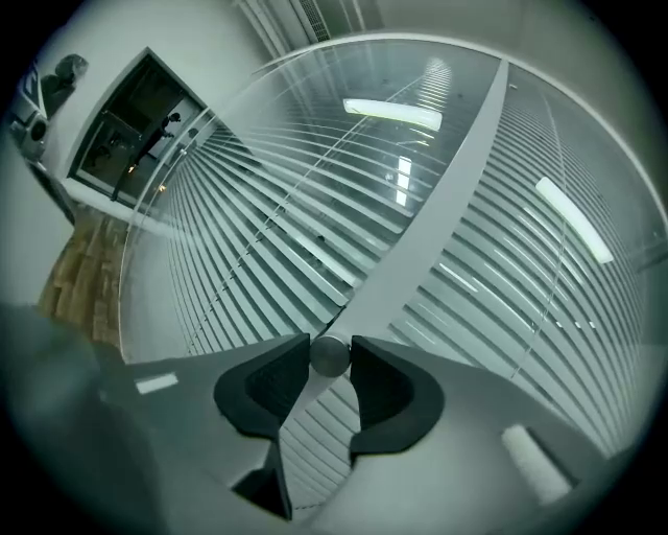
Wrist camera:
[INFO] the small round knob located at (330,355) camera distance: 10 centimetres
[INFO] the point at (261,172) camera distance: 25 centimetres
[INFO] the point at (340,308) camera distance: 15 centimetres
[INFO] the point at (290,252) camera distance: 19 centimetres
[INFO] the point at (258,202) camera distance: 23 centimetres
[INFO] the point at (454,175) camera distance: 12 centimetres
